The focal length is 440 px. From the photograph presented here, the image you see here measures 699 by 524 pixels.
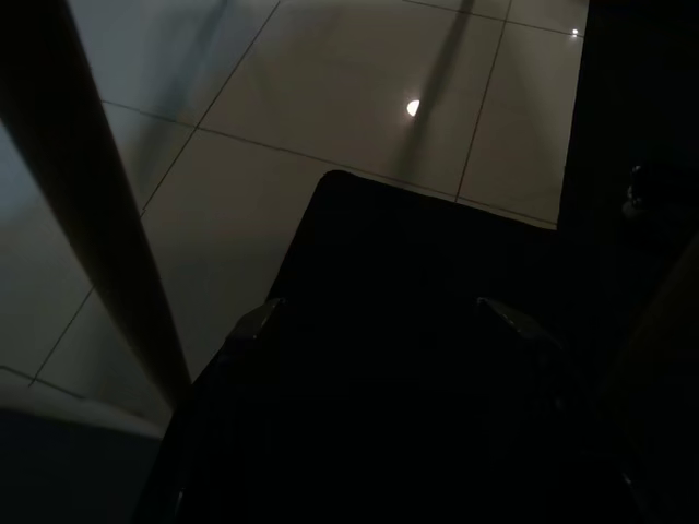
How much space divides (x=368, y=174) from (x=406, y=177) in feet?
0.249

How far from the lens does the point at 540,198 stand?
0.860 metres

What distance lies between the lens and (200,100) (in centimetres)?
94.5

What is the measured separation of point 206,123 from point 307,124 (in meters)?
0.210

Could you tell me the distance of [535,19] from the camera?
43.65 inches

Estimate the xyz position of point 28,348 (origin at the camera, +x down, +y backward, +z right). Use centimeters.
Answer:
(14.2, -73.1, -54.2)

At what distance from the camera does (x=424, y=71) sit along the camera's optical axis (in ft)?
3.289

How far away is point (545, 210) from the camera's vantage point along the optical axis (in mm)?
848

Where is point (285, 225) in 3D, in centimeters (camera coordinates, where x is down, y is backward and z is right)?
(-7.2, -82.3, -12.2)

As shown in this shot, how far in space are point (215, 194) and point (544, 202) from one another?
638mm

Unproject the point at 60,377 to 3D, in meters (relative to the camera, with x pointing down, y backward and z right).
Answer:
(0.184, -0.710, -0.474)

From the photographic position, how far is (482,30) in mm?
1079

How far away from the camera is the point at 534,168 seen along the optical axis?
2.917ft

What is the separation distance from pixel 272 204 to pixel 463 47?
2.027 feet

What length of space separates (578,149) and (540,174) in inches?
4.80

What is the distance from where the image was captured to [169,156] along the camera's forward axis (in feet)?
2.895

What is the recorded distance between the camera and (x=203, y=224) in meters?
0.817

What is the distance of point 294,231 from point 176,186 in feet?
0.837
